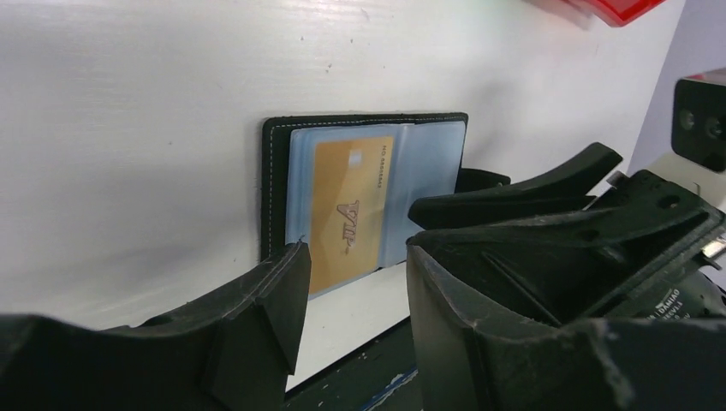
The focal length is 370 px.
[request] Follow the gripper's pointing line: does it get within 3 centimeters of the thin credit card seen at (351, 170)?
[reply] Yes
